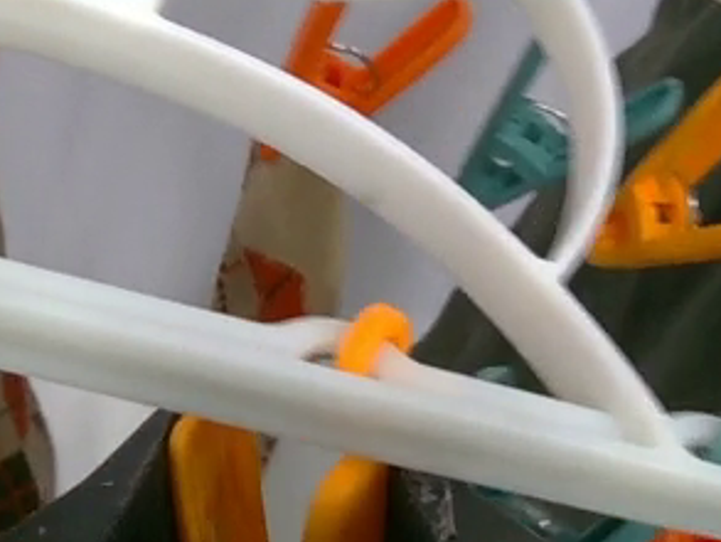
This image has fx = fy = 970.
<question>camera to the surface at (141,525) distance pls
Answer in mm.</question>
<answer>approximately 104 millimeters</answer>
<question>i need the depth for the surface at (136,153)
Answer in mm.</question>
<answer>approximately 552 millimeters</answer>
<question>distance camera the surface at (616,484)
Answer in mm.</question>
<answer>approximately 107 millimeters</answer>
<question>Tell me how far it is between the surface at (141,525) and the surface at (79,215). Answer in mm.</question>
<answer>approximately 508 millimeters</answer>
<question>Camera distance of the surface at (79,215) in mm?</question>
<answer>approximately 586 millimeters</answer>
<question>The surface at (57,161) or the surface at (451,491): which one is farther away from the camera?</question>
<answer>the surface at (57,161)</answer>
<question>Find the distance between the surface at (517,319) and the camera. Answer in mm.</question>
<answer>approximately 114 millimeters</answer>
<question>Any idea how far the surface at (616,484) is from the surface at (57,161) in mm?</question>
<answer>approximately 492 millimeters</answer>
